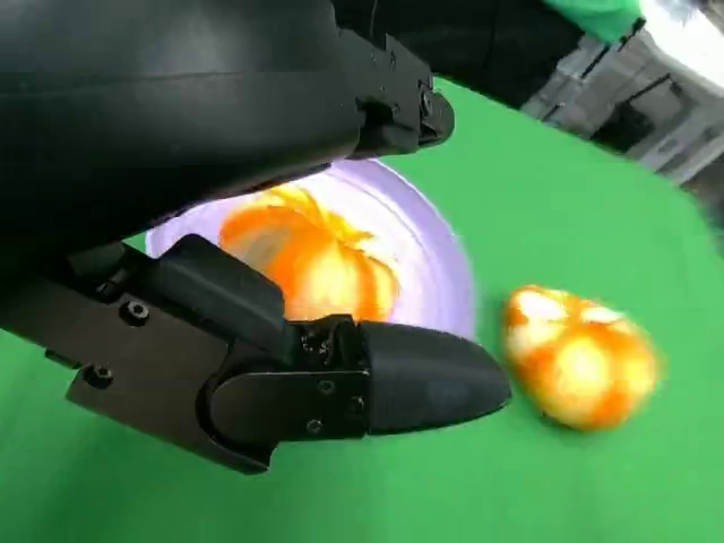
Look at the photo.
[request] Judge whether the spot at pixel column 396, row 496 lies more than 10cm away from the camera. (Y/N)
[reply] Y
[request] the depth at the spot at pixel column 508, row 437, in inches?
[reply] Roughly 10.0in
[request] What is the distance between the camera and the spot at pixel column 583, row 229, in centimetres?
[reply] Roughly 42.5cm
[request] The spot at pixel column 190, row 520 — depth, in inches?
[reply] Roughly 6.9in
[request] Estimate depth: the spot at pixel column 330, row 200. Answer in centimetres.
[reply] Roughly 31.0cm
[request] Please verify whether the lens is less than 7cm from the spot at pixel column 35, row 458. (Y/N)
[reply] N
